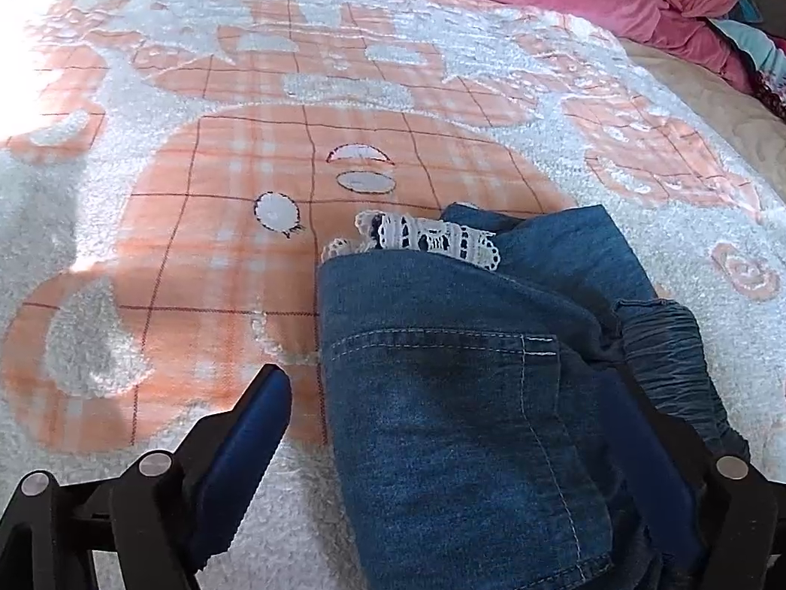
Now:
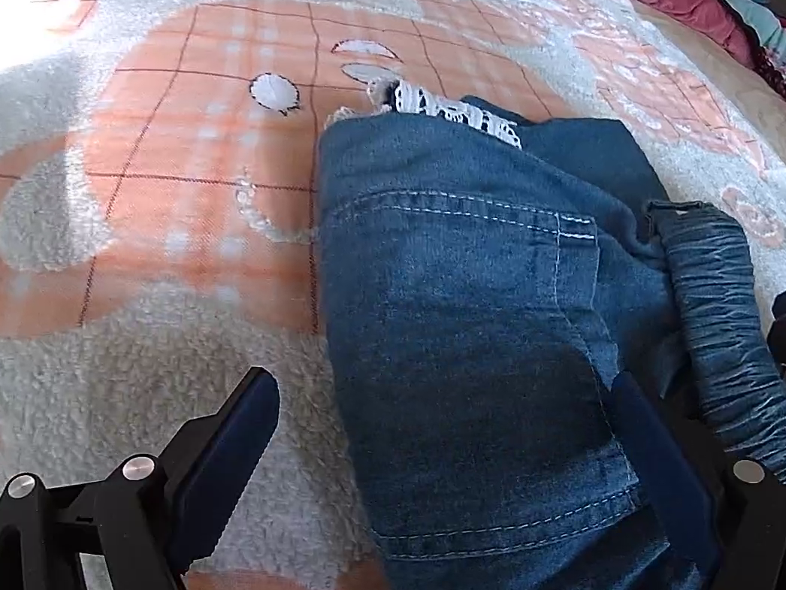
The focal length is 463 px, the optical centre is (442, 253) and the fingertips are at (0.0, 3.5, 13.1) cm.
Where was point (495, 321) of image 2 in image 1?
[465, 439]
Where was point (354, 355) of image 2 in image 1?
[353, 471]
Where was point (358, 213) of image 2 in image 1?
[351, 349]
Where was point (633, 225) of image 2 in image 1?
[596, 331]
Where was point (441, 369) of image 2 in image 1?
[421, 481]
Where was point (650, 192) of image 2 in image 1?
[627, 279]
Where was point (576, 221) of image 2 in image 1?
[539, 340]
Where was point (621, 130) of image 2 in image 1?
[601, 216]
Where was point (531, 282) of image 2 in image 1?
[500, 398]
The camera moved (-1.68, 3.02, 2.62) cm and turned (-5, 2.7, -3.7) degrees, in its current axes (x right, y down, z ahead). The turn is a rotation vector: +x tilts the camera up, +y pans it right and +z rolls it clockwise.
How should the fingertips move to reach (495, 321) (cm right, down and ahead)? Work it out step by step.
Match in image 1: (465, 439)
Lens distortion: too large to triangulate
Depth by eye ≈ 12.0 cm
Right of the camera = (x - centre x) * depth / focal length = (495 - 442) * 12.0 / 463 = 1.4 cm
Down from the camera = (y - centre y) * depth / focal length = (321 - 253) * 12.0 / 463 = 1.8 cm
From the fingertips = (right, down, depth) - fingertips = (1.4, 1.8, 12.0) - (0.0, 3.5, 13.1) = (1.4, -1.7, -1.1) cm
Between the fingers? no
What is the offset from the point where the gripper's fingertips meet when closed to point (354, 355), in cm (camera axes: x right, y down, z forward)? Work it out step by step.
Match in image 1: (353, 471)
Lens distortion: too large to triangulate
Depth by eye ≈ 11.7 cm
Right of the camera = (x - centre x) * depth / focal length = (354 - 442) * 11.7 / 463 = -2.2 cm
Down from the camera = (y - centre y) * depth / focal length = (355 - 253) * 11.7 / 463 = 2.6 cm
From the fingertips = (right, down, depth) - fingertips = (-2.2, 2.6, 11.7) - (0.0, 3.5, 13.1) = (-2.2, -0.9, -1.4) cm
Between the fingers? maybe
